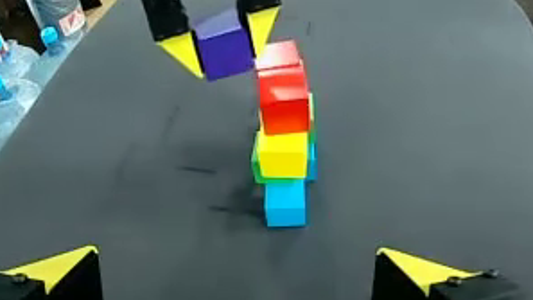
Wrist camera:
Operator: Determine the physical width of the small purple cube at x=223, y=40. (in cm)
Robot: 3.0
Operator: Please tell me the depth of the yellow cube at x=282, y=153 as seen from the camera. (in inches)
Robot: 9.5
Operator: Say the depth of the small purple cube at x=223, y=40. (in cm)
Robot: 21.8
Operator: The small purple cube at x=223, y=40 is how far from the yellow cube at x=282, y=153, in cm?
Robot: 8.1
